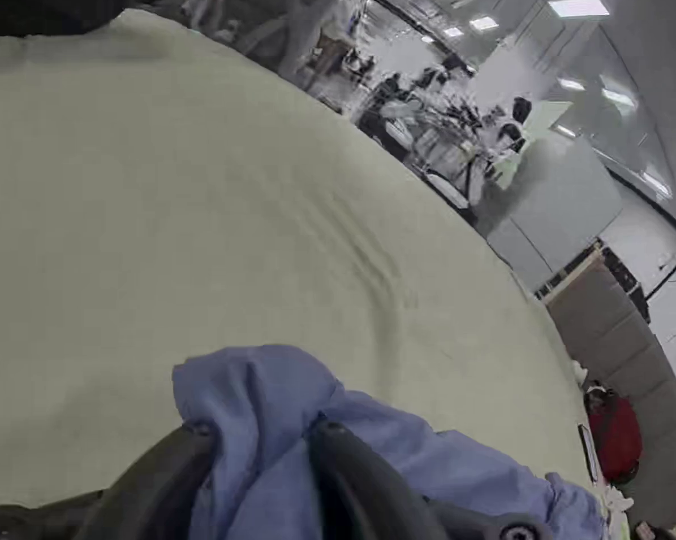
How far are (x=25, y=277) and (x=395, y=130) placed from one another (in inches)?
153.71

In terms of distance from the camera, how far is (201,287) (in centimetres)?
18.3

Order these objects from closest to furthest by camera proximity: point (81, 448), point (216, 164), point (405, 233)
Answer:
1. point (81, 448)
2. point (216, 164)
3. point (405, 233)

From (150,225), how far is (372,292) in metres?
0.208

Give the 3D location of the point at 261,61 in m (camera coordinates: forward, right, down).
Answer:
(0.925, -0.223, -0.713)

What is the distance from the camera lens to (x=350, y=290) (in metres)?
0.290

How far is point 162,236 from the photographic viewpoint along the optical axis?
0.612 feet

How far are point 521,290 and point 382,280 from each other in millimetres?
970

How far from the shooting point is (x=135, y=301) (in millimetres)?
146

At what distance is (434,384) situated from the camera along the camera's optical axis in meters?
0.284

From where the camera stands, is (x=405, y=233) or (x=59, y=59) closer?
(x=59, y=59)

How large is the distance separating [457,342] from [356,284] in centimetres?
16.6

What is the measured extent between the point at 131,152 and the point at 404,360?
11.64 inches

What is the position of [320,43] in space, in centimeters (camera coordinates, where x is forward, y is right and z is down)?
(96.7, -2.1, -80.0)

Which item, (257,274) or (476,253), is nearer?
(257,274)

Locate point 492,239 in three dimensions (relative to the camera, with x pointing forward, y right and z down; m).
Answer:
(3.222, 1.658, -0.320)

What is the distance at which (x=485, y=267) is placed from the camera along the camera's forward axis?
80.7 cm

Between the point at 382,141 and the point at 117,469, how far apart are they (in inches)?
151.85

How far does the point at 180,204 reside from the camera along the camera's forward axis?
0.218m

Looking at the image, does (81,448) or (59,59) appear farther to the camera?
(59,59)

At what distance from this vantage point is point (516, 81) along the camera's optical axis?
177.71 inches

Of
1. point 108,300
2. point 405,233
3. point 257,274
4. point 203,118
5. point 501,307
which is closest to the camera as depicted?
point 108,300

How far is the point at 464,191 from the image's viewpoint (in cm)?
320.7
